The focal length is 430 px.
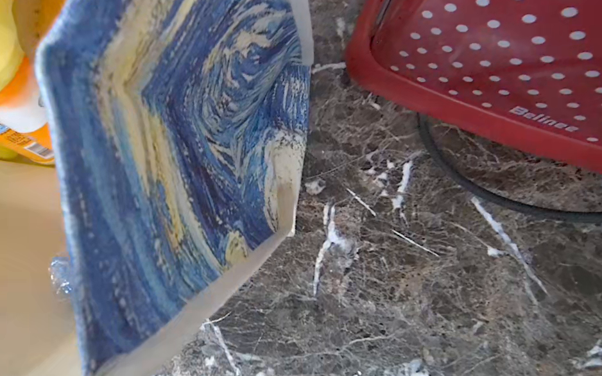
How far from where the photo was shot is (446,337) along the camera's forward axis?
364mm

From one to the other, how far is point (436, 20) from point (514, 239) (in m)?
0.186

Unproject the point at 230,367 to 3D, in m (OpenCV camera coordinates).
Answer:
(-0.059, 0.137, 0.344)

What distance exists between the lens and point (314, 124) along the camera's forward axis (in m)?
0.383

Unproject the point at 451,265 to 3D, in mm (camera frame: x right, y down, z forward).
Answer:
(114, 58, 373)

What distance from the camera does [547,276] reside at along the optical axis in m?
0.378

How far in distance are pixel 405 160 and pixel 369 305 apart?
0.115m

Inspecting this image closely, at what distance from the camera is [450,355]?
362mm

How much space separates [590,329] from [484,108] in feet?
0.576

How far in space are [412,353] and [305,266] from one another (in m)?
0.101

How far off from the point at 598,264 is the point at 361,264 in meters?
0.175

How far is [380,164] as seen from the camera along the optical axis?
1.254 feet

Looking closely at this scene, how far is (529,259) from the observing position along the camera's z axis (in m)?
0.379

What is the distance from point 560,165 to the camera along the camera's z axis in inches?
15.51

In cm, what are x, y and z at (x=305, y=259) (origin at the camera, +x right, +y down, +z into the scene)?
(0.1, 5.6, 36.3)

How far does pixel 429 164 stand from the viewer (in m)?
0.386

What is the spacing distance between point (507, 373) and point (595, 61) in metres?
0.215

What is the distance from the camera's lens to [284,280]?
1.178ft
